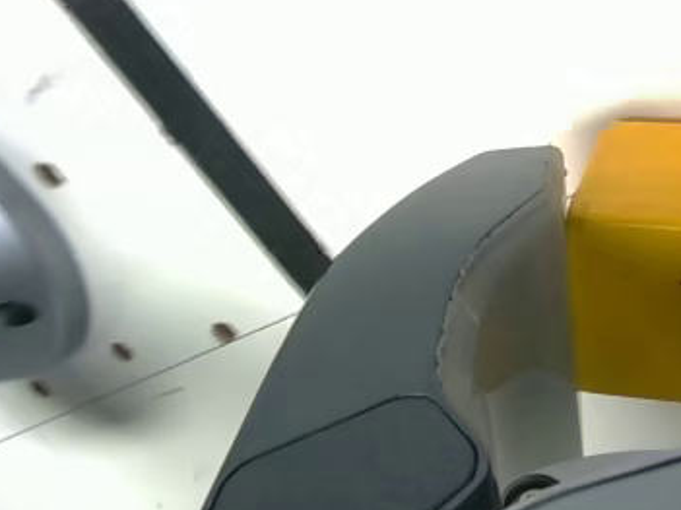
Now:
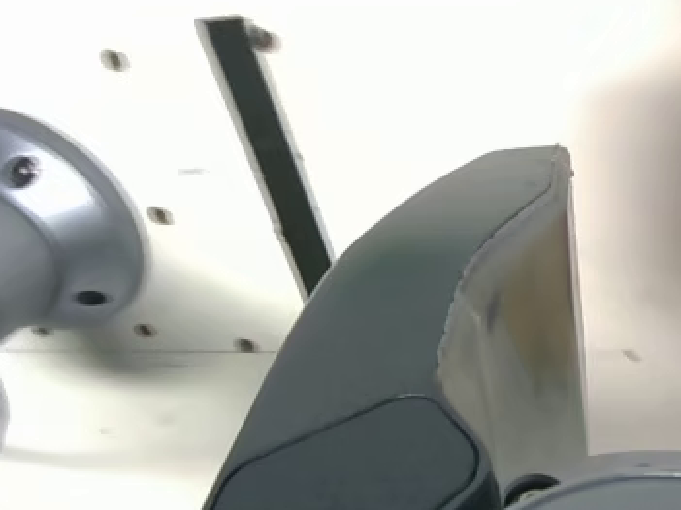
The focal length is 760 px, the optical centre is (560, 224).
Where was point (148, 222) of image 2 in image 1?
[40, 188]
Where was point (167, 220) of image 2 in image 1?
[59, 178]
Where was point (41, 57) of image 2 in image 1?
out of view
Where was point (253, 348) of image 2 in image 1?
[232, 334]
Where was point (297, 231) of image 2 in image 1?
[187, 124]
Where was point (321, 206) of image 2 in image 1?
[191, 67]
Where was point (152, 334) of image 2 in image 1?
[131, 354]
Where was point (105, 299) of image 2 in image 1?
[36, 312]
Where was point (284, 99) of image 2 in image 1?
out of view
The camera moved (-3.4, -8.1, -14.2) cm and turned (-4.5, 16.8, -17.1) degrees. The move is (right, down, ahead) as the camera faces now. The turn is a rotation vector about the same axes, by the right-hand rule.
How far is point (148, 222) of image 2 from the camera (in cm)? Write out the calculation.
Same point in image 1: (40, 188)
Lens distortion: small
With the camera's turn undone = (40, 188) rotated by (4.5, -16.8, 17.1) degrees = (-335, -135)
Disparity in x = -335 - 148 = -483 px
Pixels from centre = -335 - 560 = -895 px
Depth = (focal length * move right - pixels from centre * move ahead) / disparity = (760 * (-3.4) - (-895) * (-14.2)) / (-483) = (-2584 - 12709) / (-483) = -15293 / (-483) = 31.7 cm
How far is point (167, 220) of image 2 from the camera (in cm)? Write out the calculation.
Same point in image 1: (59, 178)
Lens distortion: small
With the camera's turn undone = (59, 178) rotated by (4.5, -16.8, 17.1) degrees = (-300, -138)
Disparity in x = -300 - 167 = -467 px
Pixels from centre = -300 - 560 = -860 px
Depth = (focal length * move right - pixels from centre * move ahead) / disparity = (760 * (-3.4) - (-860) * (-14.2)) / (-467) = (-2584 - 12212) / (-467) = -14796 / (-467) = 31.7 cm
